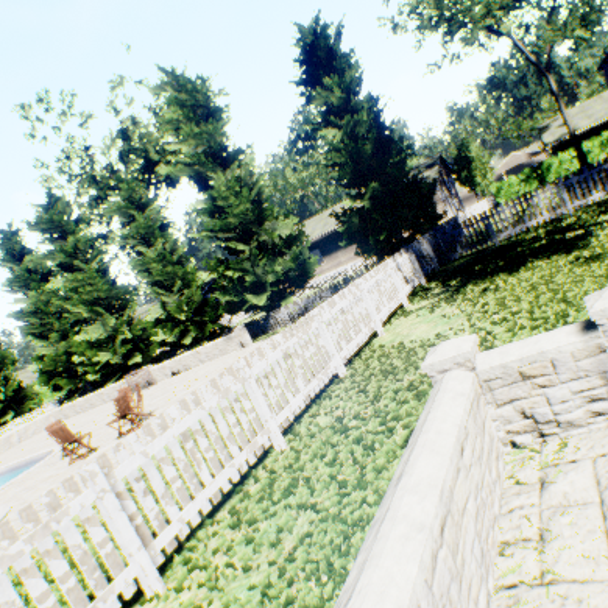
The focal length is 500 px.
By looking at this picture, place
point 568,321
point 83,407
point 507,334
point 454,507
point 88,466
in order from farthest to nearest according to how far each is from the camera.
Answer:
point 83,407
point 507,334
point 568,321
point 88,466
point 454,507

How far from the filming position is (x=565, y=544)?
2822 mm

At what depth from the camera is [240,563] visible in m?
4.55

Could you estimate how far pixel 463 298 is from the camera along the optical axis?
11114 mm

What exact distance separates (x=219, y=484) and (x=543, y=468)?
3688mm

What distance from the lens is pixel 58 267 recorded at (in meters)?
29.8

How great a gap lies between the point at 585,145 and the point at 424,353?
3757 cm

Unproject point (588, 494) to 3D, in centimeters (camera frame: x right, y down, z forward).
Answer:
(189, 127, 313)

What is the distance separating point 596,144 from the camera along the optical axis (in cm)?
3713

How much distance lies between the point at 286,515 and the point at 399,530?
2830 mm

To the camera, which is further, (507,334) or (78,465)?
(78,465)

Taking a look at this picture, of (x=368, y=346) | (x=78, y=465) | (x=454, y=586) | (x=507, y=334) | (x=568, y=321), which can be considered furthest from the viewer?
(x=78, y=465)

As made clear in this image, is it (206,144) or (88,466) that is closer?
(88,466)

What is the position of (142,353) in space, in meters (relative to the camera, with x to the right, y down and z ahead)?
(-9.69, 3.04, 31.03)

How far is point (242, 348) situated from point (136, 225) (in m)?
9.31

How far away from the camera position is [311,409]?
27.3 ft

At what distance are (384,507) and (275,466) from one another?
4105 millimetres

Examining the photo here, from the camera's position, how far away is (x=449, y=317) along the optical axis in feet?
33.1

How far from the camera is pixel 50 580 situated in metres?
6.24

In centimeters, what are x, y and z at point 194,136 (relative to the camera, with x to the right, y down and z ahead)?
(-503, -779, 2404)

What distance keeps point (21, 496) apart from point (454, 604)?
43.8 feet

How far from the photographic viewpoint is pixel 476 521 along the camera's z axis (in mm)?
2933

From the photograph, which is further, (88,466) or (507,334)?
(507,334)
